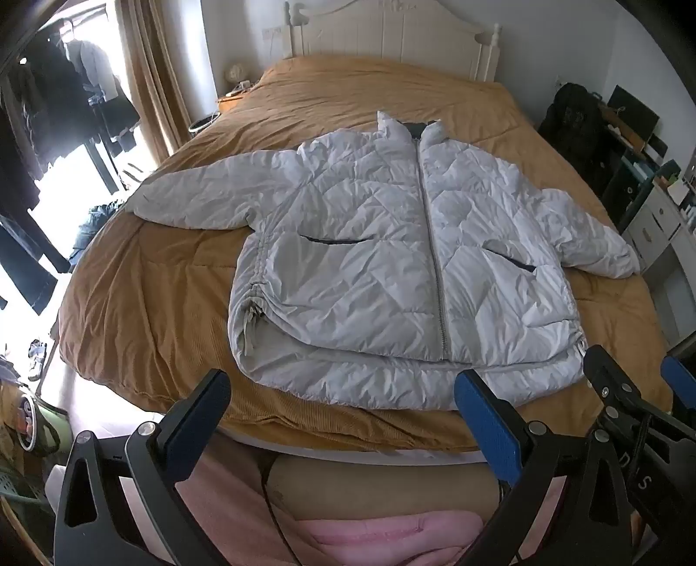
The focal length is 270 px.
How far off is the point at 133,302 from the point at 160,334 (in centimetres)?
9.8

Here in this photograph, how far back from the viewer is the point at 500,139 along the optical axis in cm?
72.4

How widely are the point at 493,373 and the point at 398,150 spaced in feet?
1.702

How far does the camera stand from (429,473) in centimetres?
30.0

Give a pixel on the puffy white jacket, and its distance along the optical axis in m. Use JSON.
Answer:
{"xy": [391, 261], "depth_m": 0.366}

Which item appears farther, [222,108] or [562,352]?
[222,108]

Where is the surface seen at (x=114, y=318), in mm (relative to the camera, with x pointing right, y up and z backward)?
(-390, -47, -335)

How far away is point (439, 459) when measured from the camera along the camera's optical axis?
11.78 inches

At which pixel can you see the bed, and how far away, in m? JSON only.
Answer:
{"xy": [152, 305], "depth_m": 0.356}

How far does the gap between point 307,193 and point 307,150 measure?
0.167 m

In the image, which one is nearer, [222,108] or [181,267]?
[181,267]

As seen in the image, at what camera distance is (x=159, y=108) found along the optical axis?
131.6 cm

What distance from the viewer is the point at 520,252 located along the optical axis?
392 mm

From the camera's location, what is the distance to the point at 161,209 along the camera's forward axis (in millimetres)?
464

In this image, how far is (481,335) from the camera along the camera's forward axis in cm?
30.9

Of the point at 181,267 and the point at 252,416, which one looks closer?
the point at 252,416

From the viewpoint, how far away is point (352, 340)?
0.930ft

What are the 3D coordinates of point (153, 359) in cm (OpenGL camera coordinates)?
(-27.1, -10.0, -30.8)
